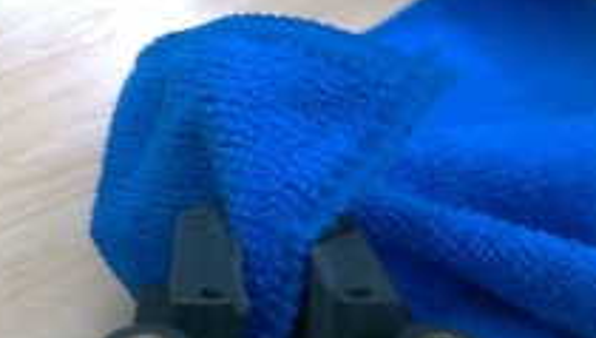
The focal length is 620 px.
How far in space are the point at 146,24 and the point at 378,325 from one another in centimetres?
19.7

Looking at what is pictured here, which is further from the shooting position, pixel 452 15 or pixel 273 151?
pixel 452 15

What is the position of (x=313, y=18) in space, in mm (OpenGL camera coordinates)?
(5, 60, -259)

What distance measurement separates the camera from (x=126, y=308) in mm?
158

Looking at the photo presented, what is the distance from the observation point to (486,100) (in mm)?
222

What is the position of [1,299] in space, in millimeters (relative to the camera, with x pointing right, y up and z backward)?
(-80, -35, -155)

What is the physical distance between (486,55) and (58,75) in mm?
155

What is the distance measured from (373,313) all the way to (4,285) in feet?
0.395

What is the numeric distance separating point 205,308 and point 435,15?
20.5 centimetres

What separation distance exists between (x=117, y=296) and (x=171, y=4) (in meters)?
0.142

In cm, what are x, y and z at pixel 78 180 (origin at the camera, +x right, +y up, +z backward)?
(-6.9, -0.3, -18.6)

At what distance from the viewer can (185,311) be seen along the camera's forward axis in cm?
7.6

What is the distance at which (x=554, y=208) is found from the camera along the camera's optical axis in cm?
17.8

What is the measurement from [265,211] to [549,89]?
162 mm

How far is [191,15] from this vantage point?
252 mm

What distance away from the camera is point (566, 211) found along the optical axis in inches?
6.99

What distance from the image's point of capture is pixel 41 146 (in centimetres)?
19.5

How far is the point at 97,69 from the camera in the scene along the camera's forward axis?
224 mm

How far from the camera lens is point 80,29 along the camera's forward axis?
0.786ft
